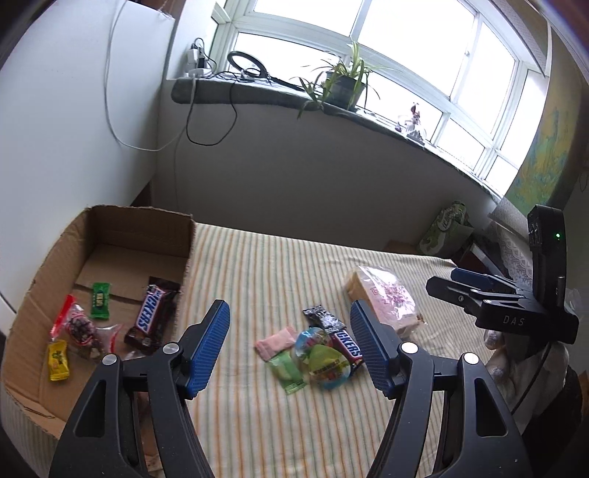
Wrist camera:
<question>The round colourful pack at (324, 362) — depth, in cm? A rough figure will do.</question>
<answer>20 centimetres or so.</answer>
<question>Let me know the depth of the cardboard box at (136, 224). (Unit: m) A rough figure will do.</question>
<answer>I'd say 0.24 metres.</answer>
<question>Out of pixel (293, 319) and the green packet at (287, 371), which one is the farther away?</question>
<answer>I'd go with pixel (293, 319).</answer>
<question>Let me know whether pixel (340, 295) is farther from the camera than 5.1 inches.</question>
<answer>yes</answer>
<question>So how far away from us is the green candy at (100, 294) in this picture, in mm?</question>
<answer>I'd say 184 millimetres.</answer>
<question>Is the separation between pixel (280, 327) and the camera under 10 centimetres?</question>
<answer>no</answer>
